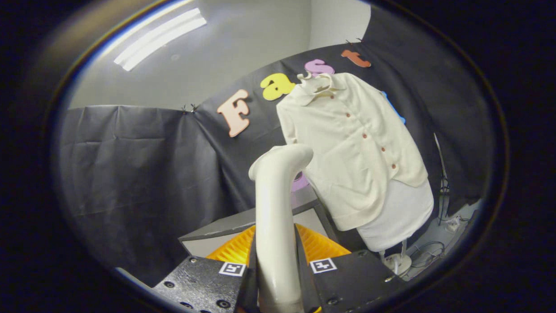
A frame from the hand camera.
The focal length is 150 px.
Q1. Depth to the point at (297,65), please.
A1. 90.8 cm

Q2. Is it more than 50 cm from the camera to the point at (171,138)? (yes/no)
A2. Yes

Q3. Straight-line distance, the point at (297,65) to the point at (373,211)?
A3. 114.1 cm

